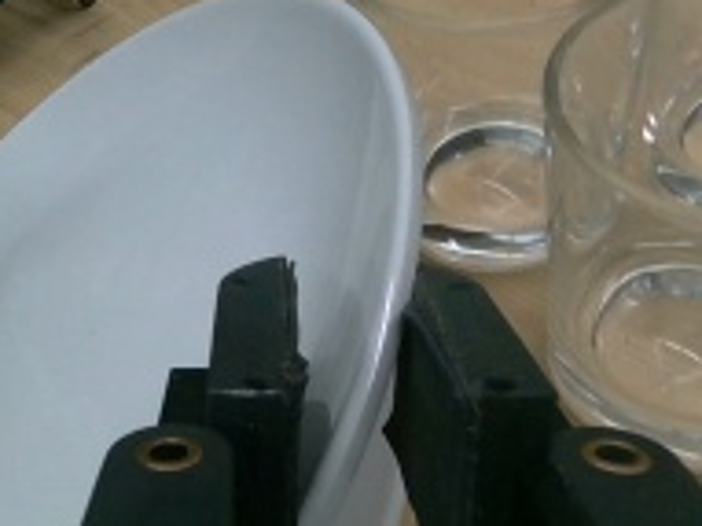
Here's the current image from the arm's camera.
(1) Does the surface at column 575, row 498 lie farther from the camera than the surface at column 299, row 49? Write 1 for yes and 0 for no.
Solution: 0
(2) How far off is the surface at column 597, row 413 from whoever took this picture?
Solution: That's 18.9 cm.
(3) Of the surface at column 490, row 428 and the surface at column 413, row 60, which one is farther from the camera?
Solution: the surface at column 413, row 60
